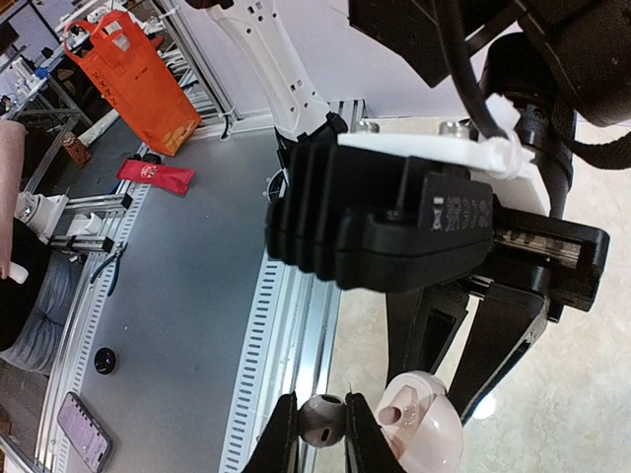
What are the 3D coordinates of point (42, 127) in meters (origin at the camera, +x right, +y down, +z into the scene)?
(-2.765, -1.087, 2.489)

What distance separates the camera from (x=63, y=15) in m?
2.444

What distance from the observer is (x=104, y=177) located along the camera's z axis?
2.267m

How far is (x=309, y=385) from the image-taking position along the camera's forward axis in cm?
40.3

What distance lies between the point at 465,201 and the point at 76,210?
0.960 meters

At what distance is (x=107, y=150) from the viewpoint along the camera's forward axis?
8.150 feet

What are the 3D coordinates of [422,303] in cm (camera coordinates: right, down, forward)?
(4.2, 2.7, 12.7)

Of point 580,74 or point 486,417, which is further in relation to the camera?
point 486,417

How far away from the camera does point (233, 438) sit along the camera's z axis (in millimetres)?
388

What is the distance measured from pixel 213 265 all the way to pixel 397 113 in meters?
0.467

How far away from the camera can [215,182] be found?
635 mm

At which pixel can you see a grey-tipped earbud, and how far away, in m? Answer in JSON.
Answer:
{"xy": [322, 421], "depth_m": 0.084}

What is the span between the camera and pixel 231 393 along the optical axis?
42.1cm

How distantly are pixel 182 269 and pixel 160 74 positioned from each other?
41.5 centimetres

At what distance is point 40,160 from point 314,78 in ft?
11.035

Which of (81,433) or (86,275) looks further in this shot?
(86,275)

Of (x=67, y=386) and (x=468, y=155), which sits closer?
(x=468, y=155)

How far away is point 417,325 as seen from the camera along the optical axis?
0.128 meters
